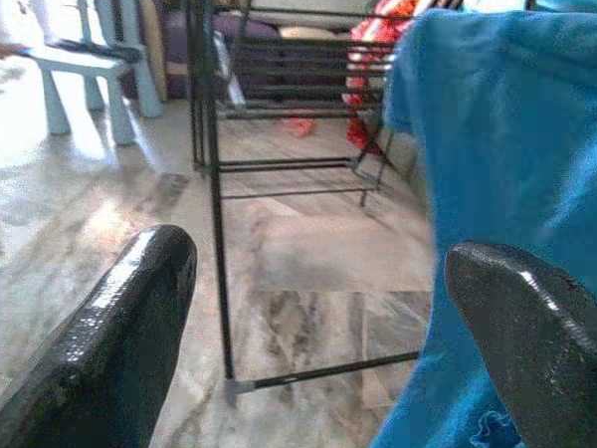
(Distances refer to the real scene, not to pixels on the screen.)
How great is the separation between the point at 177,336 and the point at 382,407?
795 mm

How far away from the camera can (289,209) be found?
118.5 cm

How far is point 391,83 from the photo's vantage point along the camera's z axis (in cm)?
30.4

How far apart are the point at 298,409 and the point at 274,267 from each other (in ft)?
1.20

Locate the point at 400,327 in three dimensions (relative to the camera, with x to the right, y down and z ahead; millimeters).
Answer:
(236, 240, 923)

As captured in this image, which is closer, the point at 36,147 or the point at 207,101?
the point at 207,101

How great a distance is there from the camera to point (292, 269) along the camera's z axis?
1021 millimetres

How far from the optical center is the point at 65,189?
1178 mm

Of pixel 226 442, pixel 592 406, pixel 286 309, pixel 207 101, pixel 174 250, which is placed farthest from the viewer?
pixel 286 309

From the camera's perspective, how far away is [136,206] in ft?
3.79

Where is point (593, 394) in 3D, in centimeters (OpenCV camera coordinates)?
(4.2, 2.4, 5.6)

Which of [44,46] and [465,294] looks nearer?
[465,294]

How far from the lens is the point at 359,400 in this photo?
78.8cm

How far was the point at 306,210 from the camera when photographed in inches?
46.89

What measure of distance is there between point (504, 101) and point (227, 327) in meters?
0.58

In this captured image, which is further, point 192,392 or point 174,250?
point 192,392

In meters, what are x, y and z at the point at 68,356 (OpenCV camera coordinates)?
(-0.033, 0.019, 0.057)

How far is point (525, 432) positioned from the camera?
7.2cm

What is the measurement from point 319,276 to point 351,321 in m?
0.15

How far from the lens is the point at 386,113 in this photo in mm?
317

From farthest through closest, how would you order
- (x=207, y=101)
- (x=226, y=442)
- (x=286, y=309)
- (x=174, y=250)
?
1. (x=286, y=309)
2. (x=226, y=442)
3. (x=207, y=101)
4. (x=174, y=250)

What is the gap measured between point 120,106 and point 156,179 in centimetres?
30.4

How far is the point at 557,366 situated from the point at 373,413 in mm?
796
